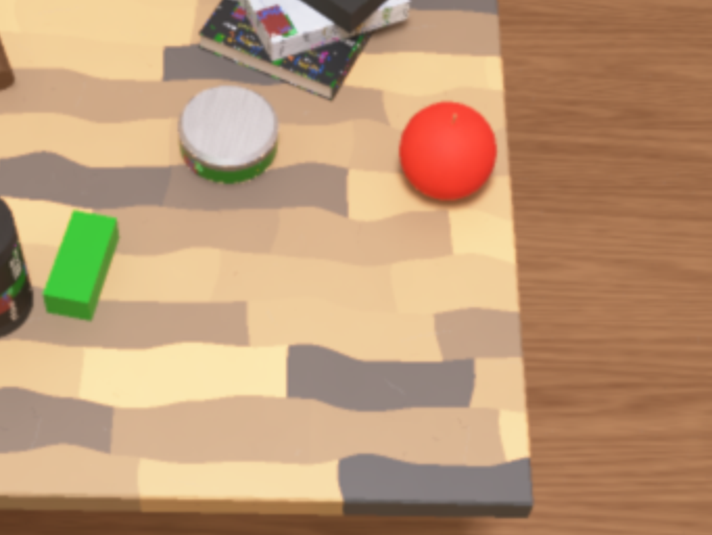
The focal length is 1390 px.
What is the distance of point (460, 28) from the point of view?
4.266 feet

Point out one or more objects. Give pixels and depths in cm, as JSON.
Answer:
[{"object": "can", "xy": [228, 134], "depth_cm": 117.4}, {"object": "block", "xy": [82, 266], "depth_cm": 110.4}]

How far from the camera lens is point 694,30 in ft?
8.17

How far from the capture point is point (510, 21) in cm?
247.2

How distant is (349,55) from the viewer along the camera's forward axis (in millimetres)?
1249

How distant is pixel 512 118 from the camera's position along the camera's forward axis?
7.734ft

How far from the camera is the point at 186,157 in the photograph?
118.1 cm

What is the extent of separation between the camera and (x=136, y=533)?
1.93m
